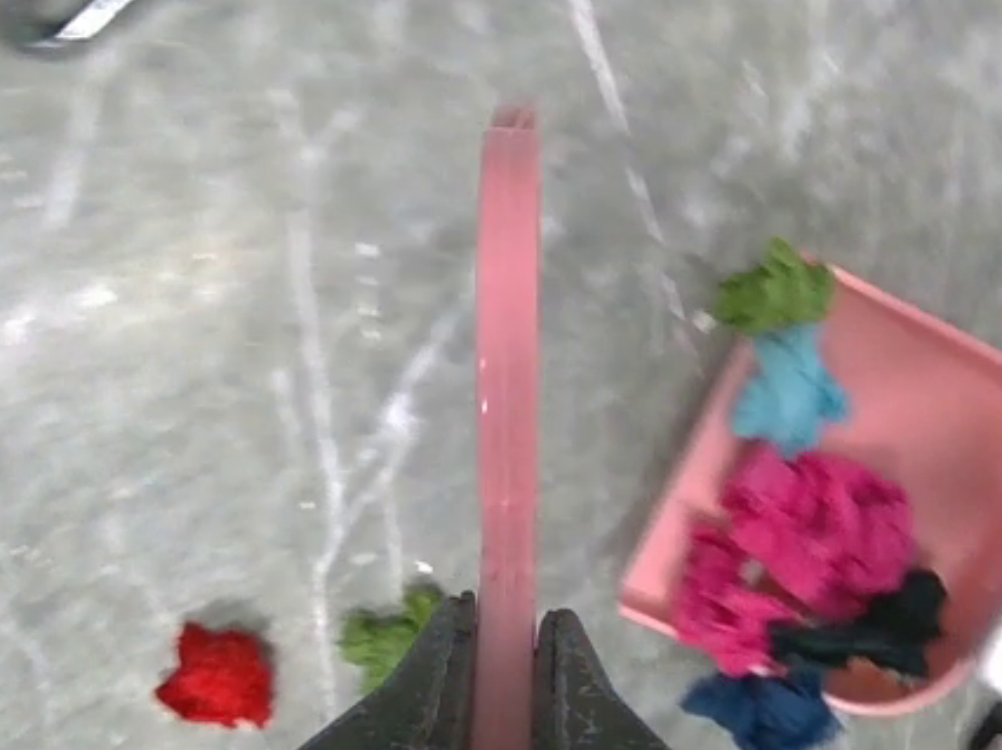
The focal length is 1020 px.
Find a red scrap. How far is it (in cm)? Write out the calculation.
Location: (219, 685)
Opposite edges: (176, 669), (271, 683)
Span in pixels = sqrt((271 - 176)**2 + (683 - 669)**2) = 96 px
Actual span ~ 3.4 cm
Distance from the camera = focal length * actual span / span in pixels = 1020 * 3.4 / 96 = 36.1 cm
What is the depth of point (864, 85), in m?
0.381
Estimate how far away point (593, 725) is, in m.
0.096
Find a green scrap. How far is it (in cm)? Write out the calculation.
Location: (772, 297)
Opposite edges: (738, 273), (818, 322)
Span in pixels = sqrt((818 - 738)**2 + (322 - 273)**2) = 94 px
Actual span ~ 3.4 cm
Distance from the camera = focal length * actual span / span in pixels = 1020 * 3.4 / 94 = 36.9 cm
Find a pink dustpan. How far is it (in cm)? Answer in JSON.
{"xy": [960, 426], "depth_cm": 38.0}
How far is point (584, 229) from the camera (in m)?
0.373
